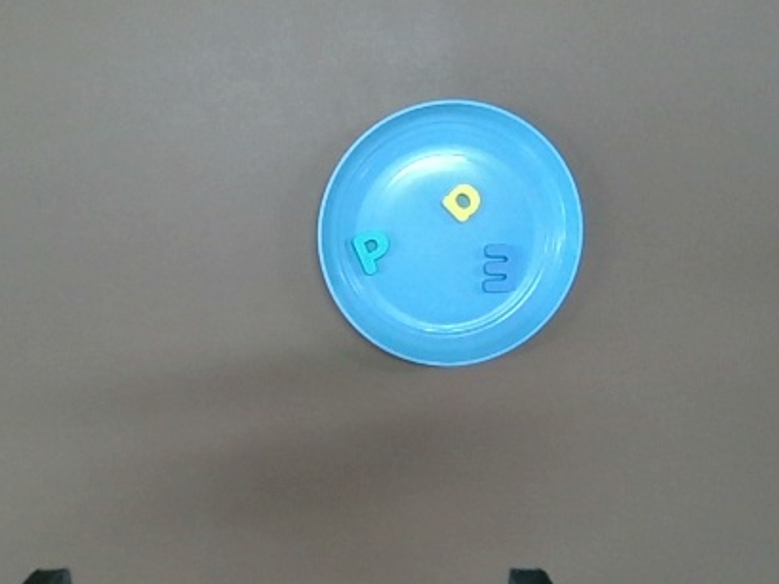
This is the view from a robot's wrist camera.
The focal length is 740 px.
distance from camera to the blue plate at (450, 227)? about 56.6 centimeters
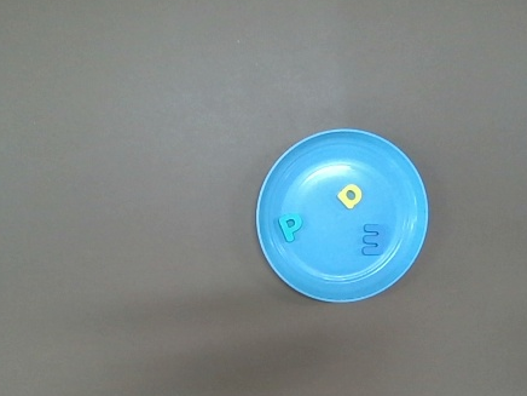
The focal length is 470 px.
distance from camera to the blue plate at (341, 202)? about 55.2 centimeters
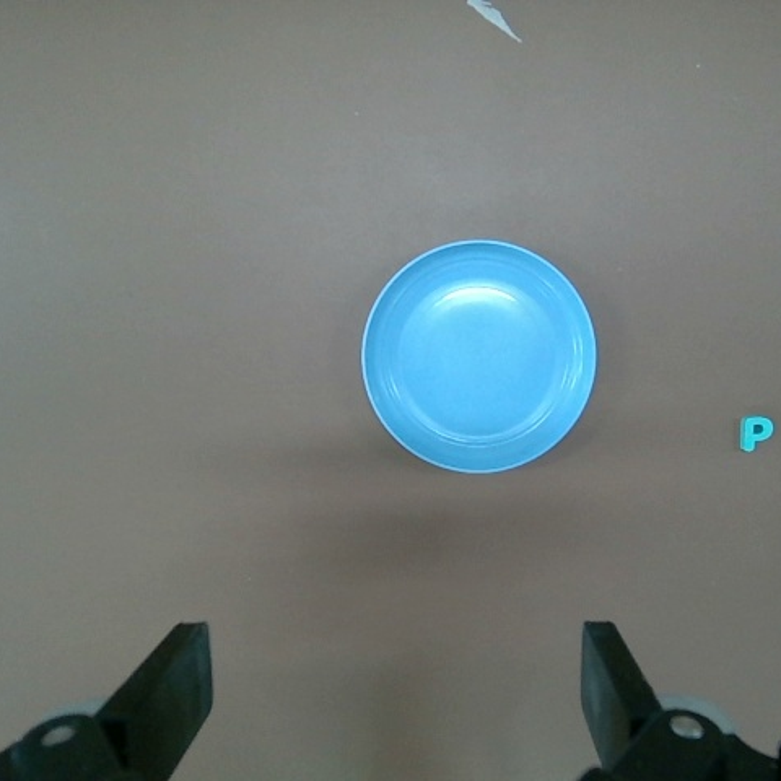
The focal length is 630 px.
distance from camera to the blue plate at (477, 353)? about 55.2 centimeters
